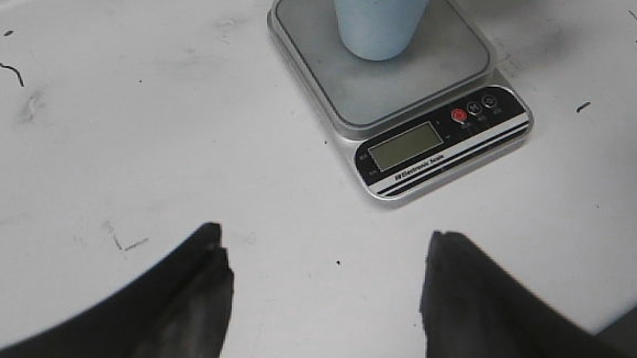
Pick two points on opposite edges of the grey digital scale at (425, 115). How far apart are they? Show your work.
Actual span ≈ 14.3 cm
Edges: (323, 114), (473, 26)
Span in pixels = √((473 − 323)² + (114 − 26)²) = 174 px
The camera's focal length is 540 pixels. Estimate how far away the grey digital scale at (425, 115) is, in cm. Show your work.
Distance from the camera = focal length × actual span / span in pixels = 540 × 14.3 / 174 = 44.4 cm
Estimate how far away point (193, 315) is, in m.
0.094
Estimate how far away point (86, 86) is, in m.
0.446
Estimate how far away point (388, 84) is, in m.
0.408
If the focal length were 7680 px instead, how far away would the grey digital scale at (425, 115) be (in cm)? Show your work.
Distance from the camera = focal length × actual span / span in pixels = 7680 × 14.3 / 174 = 631.2 cm
